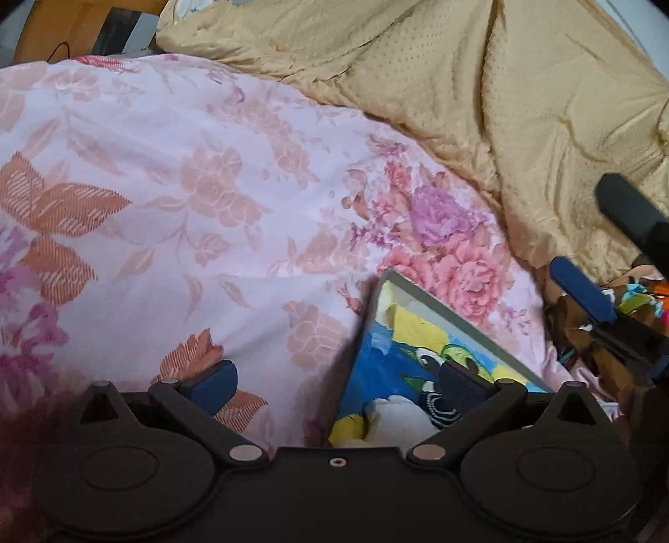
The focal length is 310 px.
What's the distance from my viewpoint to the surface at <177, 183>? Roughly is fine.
15 cm
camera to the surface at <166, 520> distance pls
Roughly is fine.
4 cm
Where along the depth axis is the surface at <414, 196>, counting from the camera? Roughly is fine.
44 cm
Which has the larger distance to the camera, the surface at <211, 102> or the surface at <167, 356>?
the surface at <211, 102>
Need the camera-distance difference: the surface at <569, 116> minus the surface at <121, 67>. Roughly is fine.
49 cm
